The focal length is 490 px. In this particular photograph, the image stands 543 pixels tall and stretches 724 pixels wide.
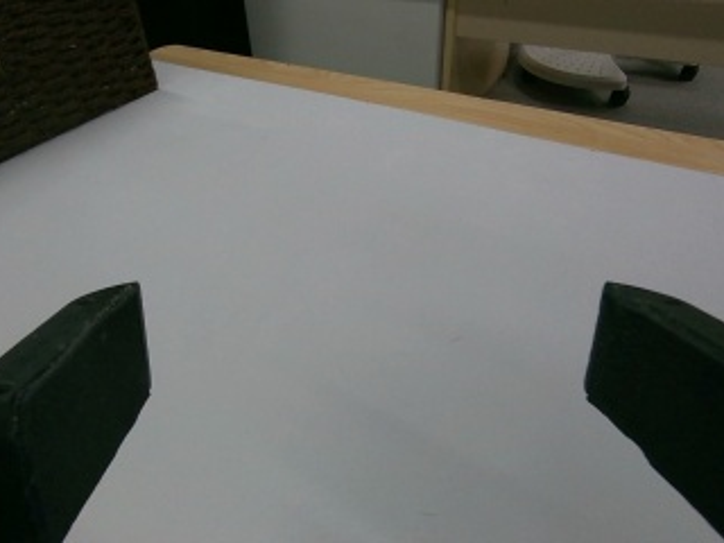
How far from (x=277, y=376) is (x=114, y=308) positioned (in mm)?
169

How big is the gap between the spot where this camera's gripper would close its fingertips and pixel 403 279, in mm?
179

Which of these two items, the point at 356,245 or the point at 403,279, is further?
the point at 356,245

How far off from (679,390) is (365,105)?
0.426 metres

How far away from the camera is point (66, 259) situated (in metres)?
0.314

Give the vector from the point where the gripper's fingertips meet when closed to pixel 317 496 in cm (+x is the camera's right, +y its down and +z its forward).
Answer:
(-1.8, 8.5, 8.5)

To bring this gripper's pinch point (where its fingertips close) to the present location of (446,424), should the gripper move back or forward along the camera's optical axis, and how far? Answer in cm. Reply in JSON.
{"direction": "forward", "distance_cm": 10.8}

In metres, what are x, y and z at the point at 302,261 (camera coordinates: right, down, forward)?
(-0.038, -0.006, 0.304)

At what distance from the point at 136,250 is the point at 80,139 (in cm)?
20.5

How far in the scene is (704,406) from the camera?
0.076 meters

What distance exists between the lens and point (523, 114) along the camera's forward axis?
0.479m

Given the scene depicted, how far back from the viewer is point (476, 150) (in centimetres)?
39.4

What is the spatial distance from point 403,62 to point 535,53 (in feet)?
1.901

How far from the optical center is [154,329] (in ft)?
0.874

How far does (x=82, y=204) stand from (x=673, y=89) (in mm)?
2047

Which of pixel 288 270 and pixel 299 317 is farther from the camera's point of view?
pixel 288 270

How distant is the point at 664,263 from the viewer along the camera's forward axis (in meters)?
0.292

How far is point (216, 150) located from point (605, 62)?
175.2 cm

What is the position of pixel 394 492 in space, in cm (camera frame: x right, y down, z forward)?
(1.3, 8.9, 19.9)

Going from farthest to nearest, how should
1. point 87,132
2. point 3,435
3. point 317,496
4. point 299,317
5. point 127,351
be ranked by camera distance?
point 87,132 → point 299,317 → point 317,496 → point 127,351 → point 3,435

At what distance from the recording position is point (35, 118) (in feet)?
1.390

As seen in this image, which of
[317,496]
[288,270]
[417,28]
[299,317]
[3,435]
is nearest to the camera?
[3,435]

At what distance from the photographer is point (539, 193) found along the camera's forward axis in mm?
347

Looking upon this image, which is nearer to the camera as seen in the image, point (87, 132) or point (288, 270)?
point (288, 270)

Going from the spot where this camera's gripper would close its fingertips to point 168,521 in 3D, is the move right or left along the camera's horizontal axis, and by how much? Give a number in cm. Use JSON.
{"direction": "left", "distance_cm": 7.7}

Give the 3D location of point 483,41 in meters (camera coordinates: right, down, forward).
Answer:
(0.401, -0.769, 1.675)

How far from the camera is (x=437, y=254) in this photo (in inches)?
11.98
